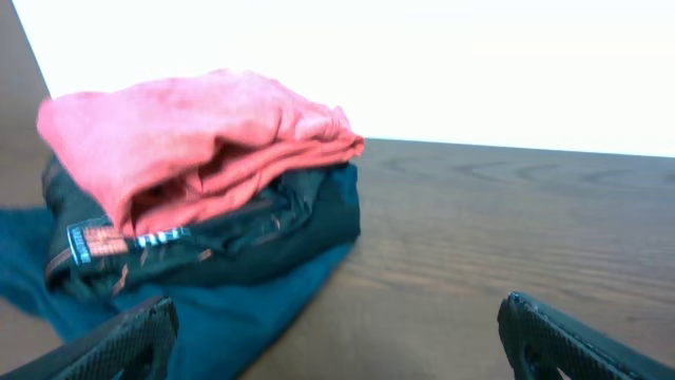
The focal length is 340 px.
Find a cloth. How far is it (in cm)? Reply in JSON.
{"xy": [188, 140], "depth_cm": 21.7}
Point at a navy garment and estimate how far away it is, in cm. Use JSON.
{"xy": [235, 317], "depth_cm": 23.2}
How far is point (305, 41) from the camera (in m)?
0.55
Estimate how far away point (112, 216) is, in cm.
19.6
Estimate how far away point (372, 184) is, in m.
0.48
